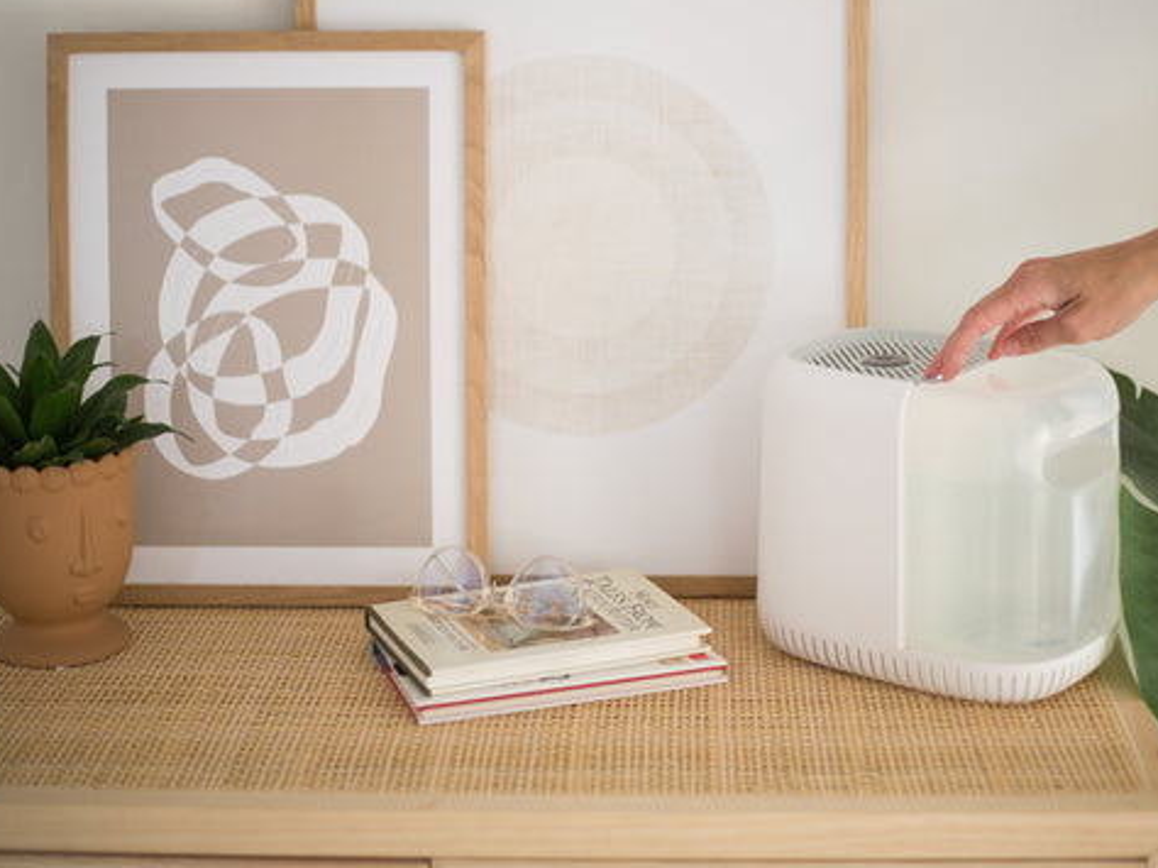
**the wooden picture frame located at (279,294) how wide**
approximately 0.31 m

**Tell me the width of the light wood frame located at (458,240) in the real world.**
approximately 0.32 m

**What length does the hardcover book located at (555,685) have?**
approximately 0.21 m

